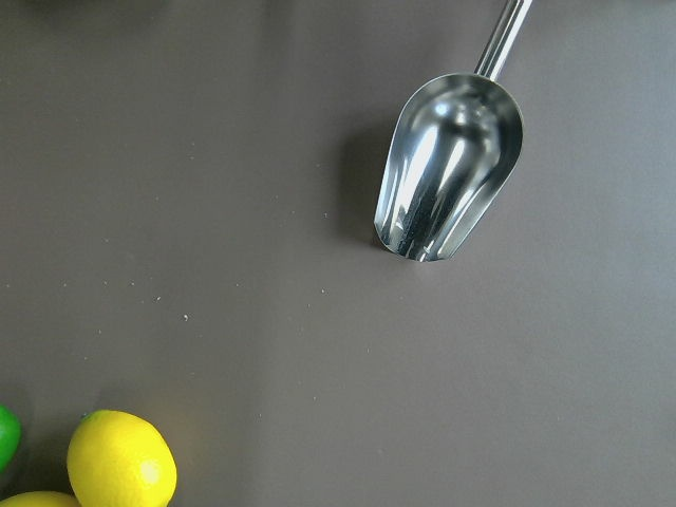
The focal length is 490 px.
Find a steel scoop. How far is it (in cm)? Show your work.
Position in the image: (458, 132)
Edges: (403, 111), (521, 143)
Span in pixels = √((521 − 403)² + (143 − 111)²) = 122 px
Real span ≈ 9.4 cm
Distance = focal length × real span / span in pixels = 490 × 9.4 / 122 = 37.8 cm
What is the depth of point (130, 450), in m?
0.338
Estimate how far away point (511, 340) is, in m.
0.408
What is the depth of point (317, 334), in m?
0.404
